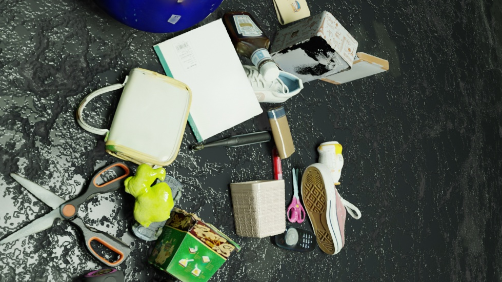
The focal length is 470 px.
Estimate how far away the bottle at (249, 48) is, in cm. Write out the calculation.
Edge pixels: (228, 12), (277, 78)
Real size across the line of sight ≈ 17.3 cm
Size in pixels = √((277 - 228)² + (78 - 12)²) = 82 px
Distance = focal length · real size / size in pixels = 470 · 17.3 / 82 = 99.2 cm
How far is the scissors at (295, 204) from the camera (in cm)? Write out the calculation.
Edge pixels: (296, 168), (296, 223)
Real size across the line of sight ≈ 13.1 cm
Size in pixels = 223 - 168 = 55 px
Distance = focal length · real size / size in pixels = 470 · 13.1 / 55 = 111.9 cm
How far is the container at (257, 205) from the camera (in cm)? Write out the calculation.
Edge pixels: (258, 180), (258, 238)
Real size across the line of sight ≈ 12.1 cm
Size in pixels = 238 - 180 = 58 px
Distance = focal length · real size / size in pixels = 470 · 12.1 / 58 = 98.1 cm
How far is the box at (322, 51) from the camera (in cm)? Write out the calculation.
Edge pixels: (273, 60), (387, 61)
Real size across the line of sight ≈ 28.0 cm
Size in pixels = √((387 - 273)² + (61 - 60)²) = 114 px
Distance = focal length · real size / size in pixels = 470 · 28.0 / 114 = 115.4 cm
